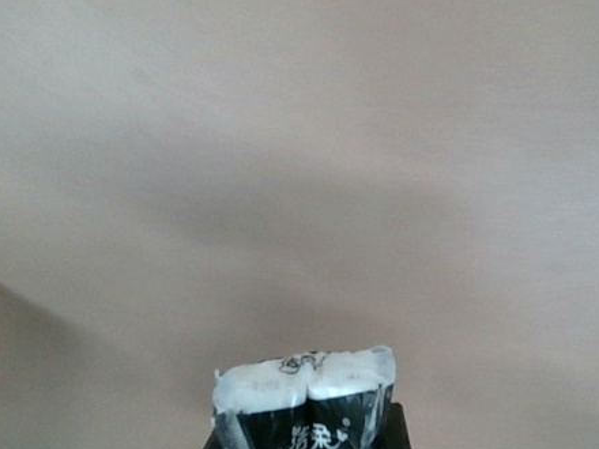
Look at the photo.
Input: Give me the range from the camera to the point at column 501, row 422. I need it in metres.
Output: 0.236 m
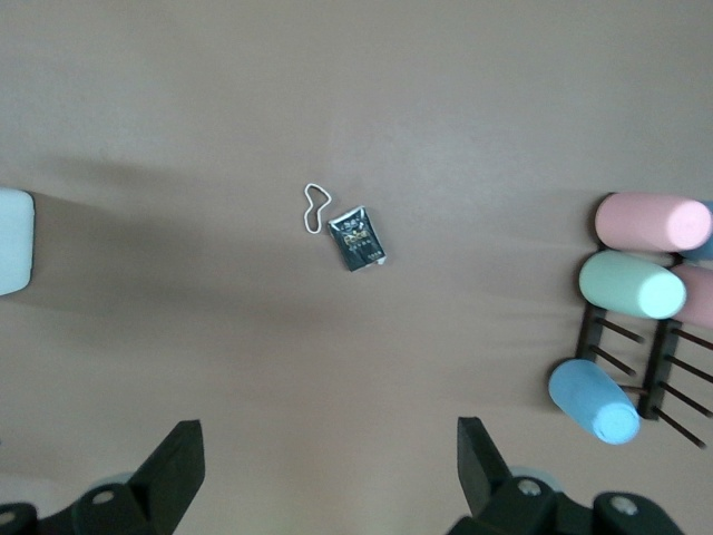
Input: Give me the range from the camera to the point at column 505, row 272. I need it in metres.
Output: 0.592 m
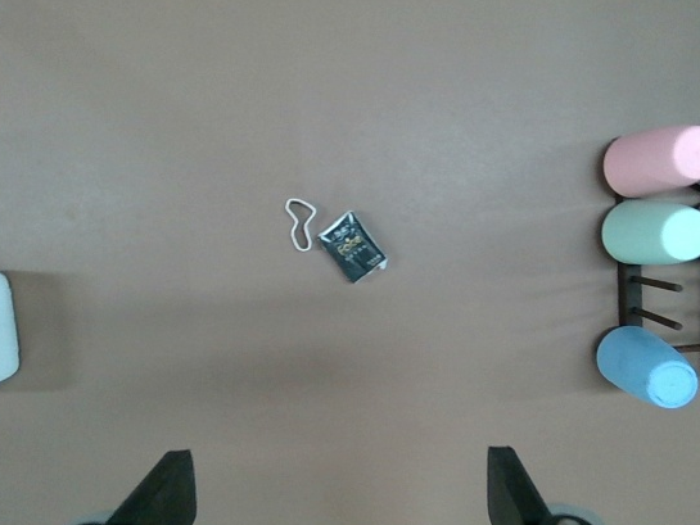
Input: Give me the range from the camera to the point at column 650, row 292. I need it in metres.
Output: 0.600 m
